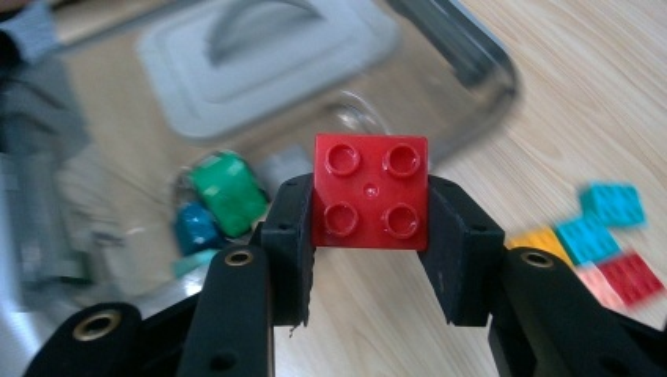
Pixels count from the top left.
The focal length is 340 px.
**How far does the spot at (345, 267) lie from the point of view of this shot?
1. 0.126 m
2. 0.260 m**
2

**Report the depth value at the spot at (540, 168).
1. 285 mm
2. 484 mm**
1

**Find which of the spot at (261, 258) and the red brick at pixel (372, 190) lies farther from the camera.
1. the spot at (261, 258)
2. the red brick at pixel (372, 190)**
2

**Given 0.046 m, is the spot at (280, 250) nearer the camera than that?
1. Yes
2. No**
2

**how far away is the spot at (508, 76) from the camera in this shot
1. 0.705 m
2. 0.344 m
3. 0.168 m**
3

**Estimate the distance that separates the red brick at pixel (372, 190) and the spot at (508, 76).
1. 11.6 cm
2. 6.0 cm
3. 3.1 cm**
1

